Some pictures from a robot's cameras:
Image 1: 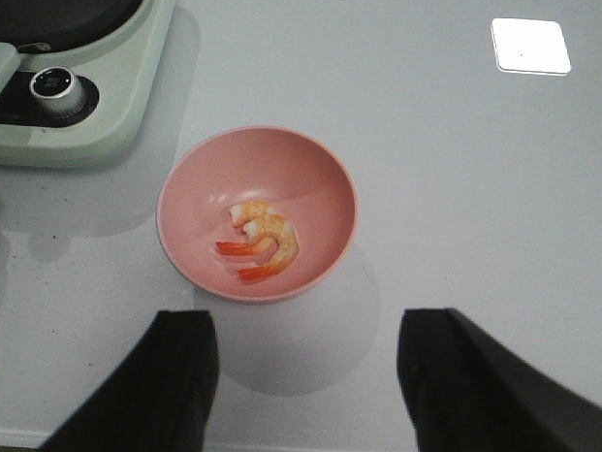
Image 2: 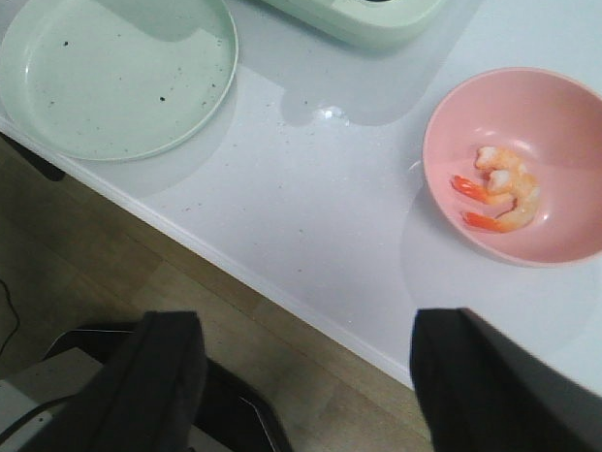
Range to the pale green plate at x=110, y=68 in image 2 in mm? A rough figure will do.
About 383mm from the camera.

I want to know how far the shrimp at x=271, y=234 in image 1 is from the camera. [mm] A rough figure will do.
Depth: 356mm.

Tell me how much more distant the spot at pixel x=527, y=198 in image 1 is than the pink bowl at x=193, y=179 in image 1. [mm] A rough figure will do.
The spot at pixel x=527, y=198 in image 1 is farther by 53mm.

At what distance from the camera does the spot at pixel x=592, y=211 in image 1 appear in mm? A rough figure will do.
396mm, roughly.

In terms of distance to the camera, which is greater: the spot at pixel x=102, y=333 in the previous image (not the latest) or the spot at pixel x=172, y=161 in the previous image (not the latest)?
It would be the spot at pixel x=172, y=161 in the previous image (not the latest).

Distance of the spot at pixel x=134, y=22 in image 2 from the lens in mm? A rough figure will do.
The depth is 395mm.

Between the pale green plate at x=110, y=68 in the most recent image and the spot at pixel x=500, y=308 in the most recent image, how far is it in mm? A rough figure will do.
Approximately 347mm.

